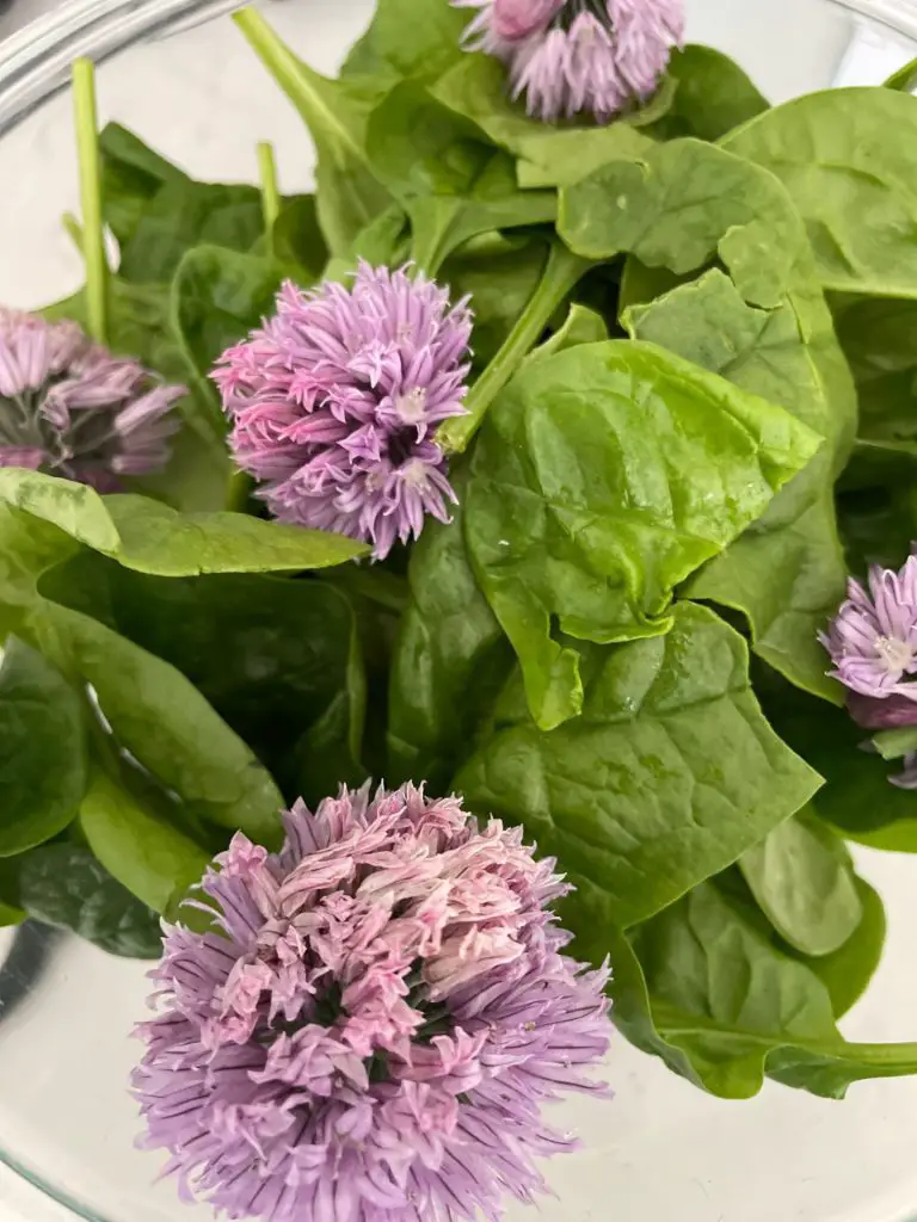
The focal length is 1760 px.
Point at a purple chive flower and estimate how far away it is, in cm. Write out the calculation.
Location: (350, 405)
Opposite edges: (322, 529), (382, 267)
Apparent size = sqrt((382 - 322)^2 + (529 - 267)^2) = 269 px
Actual size ≈ 3.3 cm
Distance from the camera = focal length * actual size / apparent size = 1760 * 3.3 / 269 = 21.6 cm
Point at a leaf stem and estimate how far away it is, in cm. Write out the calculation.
Location: (91, 198)
Opposite edges: (84, 59), (98, 343)
Apparent size = sqrt((98 - 84)^2 + (343 - 59)^2) = 284 px
Actual size ≈ 4.1 cm
Distance from the camera = focal length * actual size / apparent size = 1760 * 4.1 / 284 = 25.4 cm
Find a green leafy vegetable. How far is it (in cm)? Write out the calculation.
Location: (613, 499)
Opposite edges: (503, 627), (712, 377)
Apparent size = sqrt((712 - 503)^2 + (627 - 377)^2) = 326 px
Actual size ≈ 4.0 cm
Distance from the camera = focal length * actual size / apparent size = 1760 * 4.0 / 326 = 21.6 cm
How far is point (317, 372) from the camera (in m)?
0.215
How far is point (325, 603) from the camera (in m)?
0.237
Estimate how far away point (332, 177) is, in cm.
26.2
